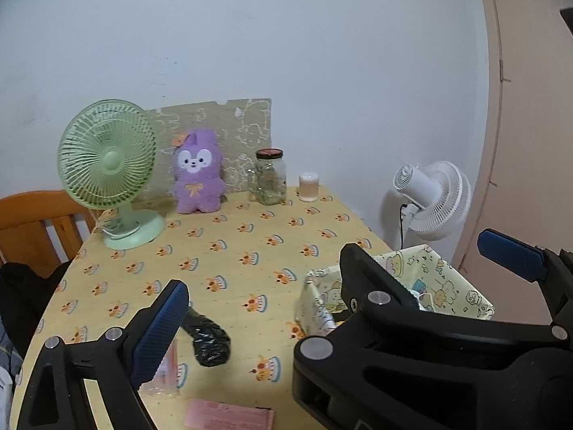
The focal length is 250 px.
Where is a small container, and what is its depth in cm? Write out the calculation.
Position in the image: (267, 178)
Opposite edges: (266, 148), (266, 205)
Span in the image = 205 - 148 = 57 px
True span ~ 15.1 cm
Distance from the camera = focal length * true span / span in the image = 250 * 15.1 / 57 = 66.2 cm
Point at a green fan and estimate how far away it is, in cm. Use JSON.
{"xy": [106, 147], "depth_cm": 35.4}
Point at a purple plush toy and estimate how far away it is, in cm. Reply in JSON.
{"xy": [198, 189], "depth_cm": 60.2}
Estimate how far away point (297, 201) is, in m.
0.687
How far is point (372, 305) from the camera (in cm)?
6.5
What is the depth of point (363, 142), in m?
0.783
